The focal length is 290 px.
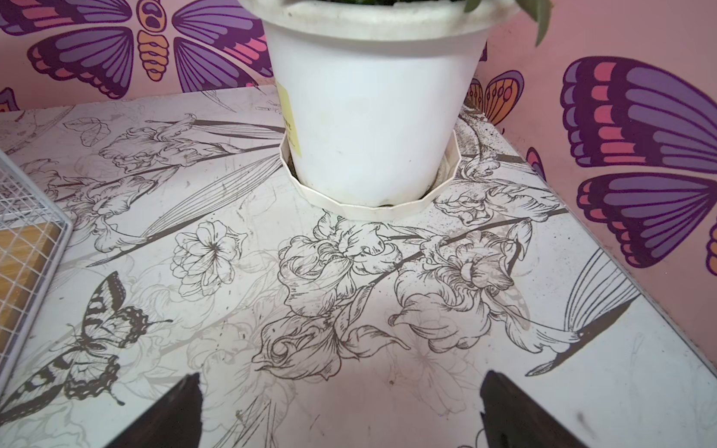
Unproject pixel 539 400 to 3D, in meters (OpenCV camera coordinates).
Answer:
(0.099, 0.091, 0.166)

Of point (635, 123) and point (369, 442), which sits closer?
point (369, 442)

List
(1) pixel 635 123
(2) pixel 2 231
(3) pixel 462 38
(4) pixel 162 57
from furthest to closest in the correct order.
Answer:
1. (4) pixel 162 57
2. (1) pixel 635 123
3. (2) pixel 2 231
4. (3) pixel 462 38

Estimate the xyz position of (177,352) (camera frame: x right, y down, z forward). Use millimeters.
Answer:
(-110, 73, 169)

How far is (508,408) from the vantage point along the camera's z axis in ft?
0.27

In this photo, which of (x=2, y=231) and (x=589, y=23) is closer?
(x=2, y=231)

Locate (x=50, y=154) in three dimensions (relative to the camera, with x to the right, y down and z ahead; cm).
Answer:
(-31.1, -6.5, 27.4)

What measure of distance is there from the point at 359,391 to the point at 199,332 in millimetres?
105

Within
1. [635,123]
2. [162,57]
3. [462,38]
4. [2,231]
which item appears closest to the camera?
[462,38]

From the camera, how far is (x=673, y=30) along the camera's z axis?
0.722ft

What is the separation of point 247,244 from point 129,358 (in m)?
0.10

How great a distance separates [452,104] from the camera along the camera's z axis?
18.1 centimetres

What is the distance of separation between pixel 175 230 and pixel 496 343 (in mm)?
244

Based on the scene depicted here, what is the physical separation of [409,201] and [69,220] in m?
0.27

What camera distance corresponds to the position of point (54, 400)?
150 millimetres

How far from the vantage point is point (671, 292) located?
0.25 meters

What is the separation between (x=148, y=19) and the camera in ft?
1.06

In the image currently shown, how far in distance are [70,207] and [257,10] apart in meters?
0.24

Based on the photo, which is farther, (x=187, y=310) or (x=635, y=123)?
(x=635, y=123)

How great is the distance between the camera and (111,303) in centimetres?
18.6

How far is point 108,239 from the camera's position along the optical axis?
21.6cm

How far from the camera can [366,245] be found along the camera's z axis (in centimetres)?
22.5

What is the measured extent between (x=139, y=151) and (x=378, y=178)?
0.822ft
